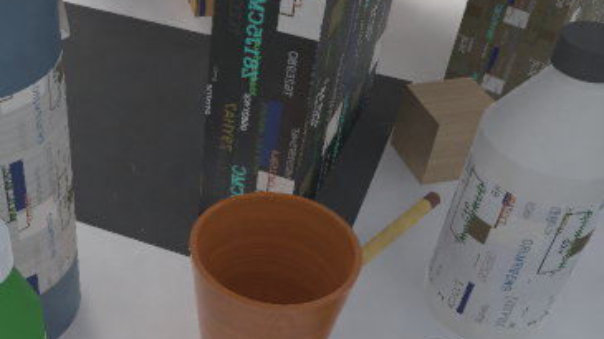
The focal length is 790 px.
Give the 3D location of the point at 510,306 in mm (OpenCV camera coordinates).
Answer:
(105, 71, 423)

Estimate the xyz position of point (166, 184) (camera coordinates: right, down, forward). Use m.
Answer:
(-0.088, 0.009, 0.514)

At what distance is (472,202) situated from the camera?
40.7 centimetres

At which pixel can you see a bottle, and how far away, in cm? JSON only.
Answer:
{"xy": [533, 190], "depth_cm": 38.1}

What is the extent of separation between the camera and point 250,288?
15.93 inches

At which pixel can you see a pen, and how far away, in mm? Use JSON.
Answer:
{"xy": [399, 227], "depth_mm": 497}

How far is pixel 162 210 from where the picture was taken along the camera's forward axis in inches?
19.40

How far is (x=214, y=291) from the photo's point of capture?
0.328 meters

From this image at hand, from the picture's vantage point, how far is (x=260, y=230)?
15.26 inches

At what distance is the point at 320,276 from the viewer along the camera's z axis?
1.269 ft

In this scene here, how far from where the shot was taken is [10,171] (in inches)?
12.58

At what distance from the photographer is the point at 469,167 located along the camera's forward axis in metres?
0.410

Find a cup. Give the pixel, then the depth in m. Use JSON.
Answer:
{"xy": [272, 270], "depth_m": 0.400}
